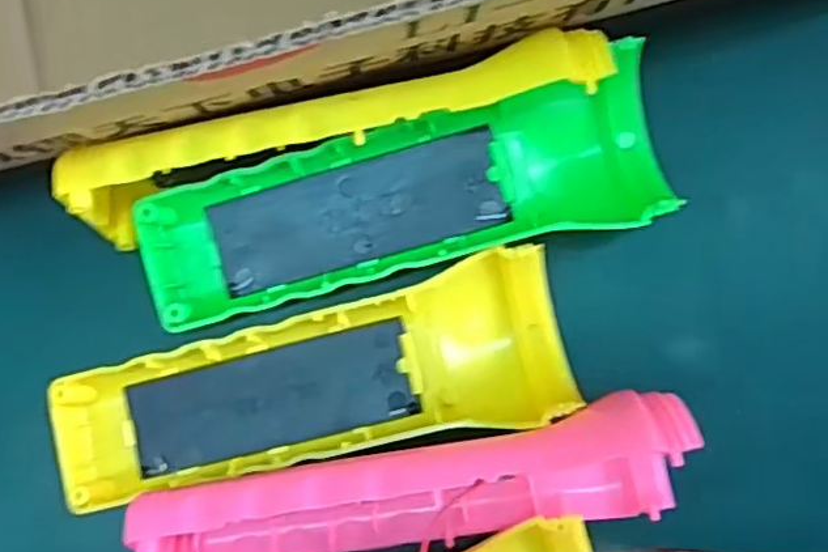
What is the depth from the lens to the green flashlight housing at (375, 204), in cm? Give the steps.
Edge pixels: (140, 253), (649, 132)
Real span across the view ~ 15.6 cm
Apparent span = sqrt((649 - 140)**2 + (253 - 132)**2) = 523 px
Focal length ~ 800 px
Depth = focal length * real span / apparent span = 800 * 15.6 / 523 = 23.9 cm
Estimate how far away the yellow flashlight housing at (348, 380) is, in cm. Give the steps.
Edge pixels: (55, 454), (557, 322)
Real span across the view ~ 15.6 cm
Apparent span = sqrt((557 - 55)**2 + (454 - 322)**2) = 519 px
Depth = focal length * real span / apparent span = 800 * 15.6 / 519 = 24.0 cm
